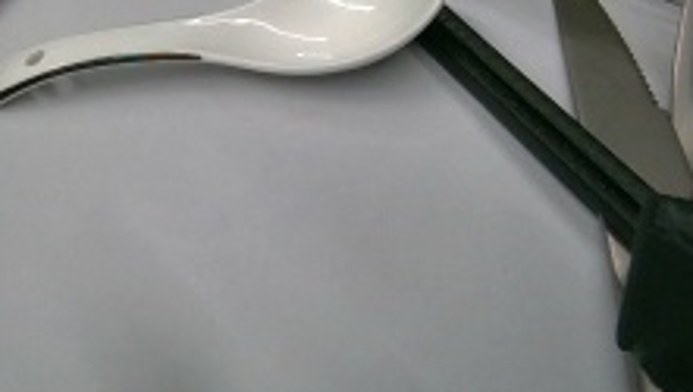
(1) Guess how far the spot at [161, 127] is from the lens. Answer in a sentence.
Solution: Seen from the camera, the spot at [161, 127] lies at a depth of 0.180 metres.
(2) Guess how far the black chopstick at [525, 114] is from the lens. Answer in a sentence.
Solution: Seen from the camera, the black chopstick at [525, 114] lies at a depth of 0.174 metres.
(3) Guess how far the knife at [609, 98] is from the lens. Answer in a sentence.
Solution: Seen from the camera, the knife at [609, 98] lies at a depth of 0.179 metres.
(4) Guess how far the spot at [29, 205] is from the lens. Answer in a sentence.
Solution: Seen from the camera, the spot at [29, 205] lies at a depth of 0.165 metres.
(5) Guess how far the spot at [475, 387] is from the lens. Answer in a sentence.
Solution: Seen from the camera, the spot at [475, 387] lies at a depth of 0.138 metres.
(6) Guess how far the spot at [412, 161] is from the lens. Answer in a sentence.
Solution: Seen from the camera, the spot at [412, 161] lies at a depth of 0.172 metres.
